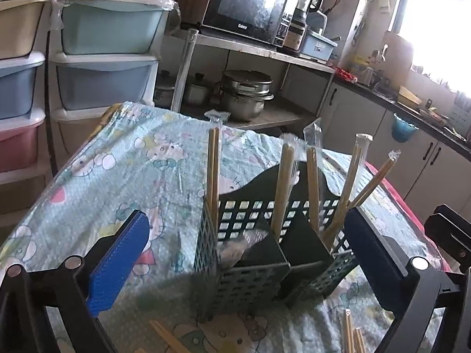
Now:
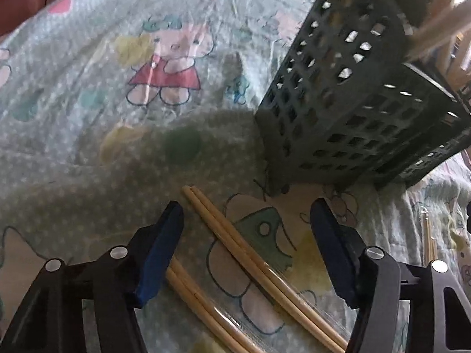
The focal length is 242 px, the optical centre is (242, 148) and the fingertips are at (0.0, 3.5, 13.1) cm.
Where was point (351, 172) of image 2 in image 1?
[250, 305]
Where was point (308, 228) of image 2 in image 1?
[225, 339]
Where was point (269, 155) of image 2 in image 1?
[198, 300]
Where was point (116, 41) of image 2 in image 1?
[100, 230]
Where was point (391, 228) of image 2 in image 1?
[303, 331]
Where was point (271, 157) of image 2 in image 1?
[199, 302]
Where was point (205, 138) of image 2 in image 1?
[157, 297]
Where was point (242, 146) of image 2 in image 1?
[179, 299]
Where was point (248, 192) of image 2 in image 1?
[186, 322]
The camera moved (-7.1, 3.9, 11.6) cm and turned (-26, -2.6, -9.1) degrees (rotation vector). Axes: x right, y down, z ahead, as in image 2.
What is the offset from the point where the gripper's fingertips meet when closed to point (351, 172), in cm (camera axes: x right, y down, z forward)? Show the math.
Same point in image 1: (250, 305)
Lens distortion: too large to triangulate
Depth ≈ 15.0 cm
Right of the camera ≈ 7.3 cm
Down from the camera ≈ 1.6 cm
Offset = (right, down, depth) − fingertips = (7.3, 1.6, 15.0) − (0.0, 3.5, 13.1) = (7.3, -1.9, 1.9) cm
Between the fingers? no
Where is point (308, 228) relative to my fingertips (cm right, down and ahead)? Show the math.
Same point in image 1: (225, 339)
Lens distortion: too large to triangulate
Depth ≈ 14.0 cm
Right of the camera ≈ 4.0 cm
Down from the camera ≈ 5.0 cm
Offset = (right, down, depth) − fingertips = (4.0, 5.0, 14.0) − (0.0, 3.5, 13.1) = (4.0, 1.5, 0.9) cm
Between the fingers? maybe
